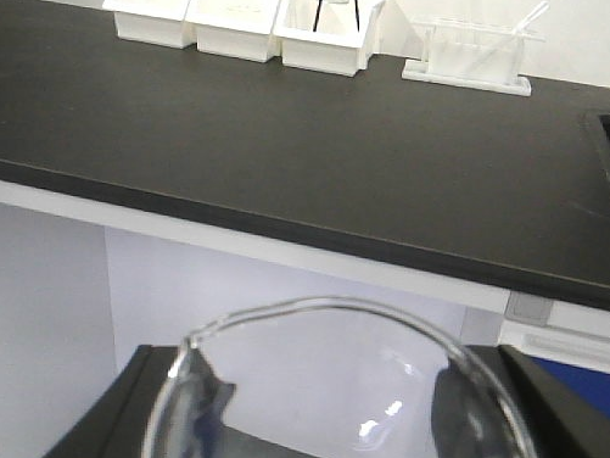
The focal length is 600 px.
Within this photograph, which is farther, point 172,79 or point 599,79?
point 599,79

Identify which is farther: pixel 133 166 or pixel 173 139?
pixel 173 139

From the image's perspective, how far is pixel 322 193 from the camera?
0.624m

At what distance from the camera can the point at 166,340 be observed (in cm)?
123.4

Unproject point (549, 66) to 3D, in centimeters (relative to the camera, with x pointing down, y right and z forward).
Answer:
(-30.8, 46.3, 113.2)

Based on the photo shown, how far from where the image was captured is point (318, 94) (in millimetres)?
926

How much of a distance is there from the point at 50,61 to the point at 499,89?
73.0 cm

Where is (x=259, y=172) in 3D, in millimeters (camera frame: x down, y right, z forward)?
(-62, -49, 657)

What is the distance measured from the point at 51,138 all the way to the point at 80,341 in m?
0.550

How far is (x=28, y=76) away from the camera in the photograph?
0.881m

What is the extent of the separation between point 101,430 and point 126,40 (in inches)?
44.27

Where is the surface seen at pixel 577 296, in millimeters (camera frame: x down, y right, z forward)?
(59, 239, 524)

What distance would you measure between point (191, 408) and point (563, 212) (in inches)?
23.62

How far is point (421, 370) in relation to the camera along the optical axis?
11.7cm

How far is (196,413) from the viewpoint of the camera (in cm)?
10.6

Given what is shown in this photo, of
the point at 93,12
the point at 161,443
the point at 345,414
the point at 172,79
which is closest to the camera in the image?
the point at 161,443

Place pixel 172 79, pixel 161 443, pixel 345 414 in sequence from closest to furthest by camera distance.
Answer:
pixel 161 443 < pixel 345 414 < pixel 172 79

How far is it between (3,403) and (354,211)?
0.689 metres

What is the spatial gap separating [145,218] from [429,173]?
12.48 inches

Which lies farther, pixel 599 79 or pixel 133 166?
pixel 599 79

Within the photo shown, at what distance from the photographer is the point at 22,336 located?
0.962m

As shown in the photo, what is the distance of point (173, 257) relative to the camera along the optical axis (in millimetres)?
1112

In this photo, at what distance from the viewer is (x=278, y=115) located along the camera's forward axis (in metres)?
0.826
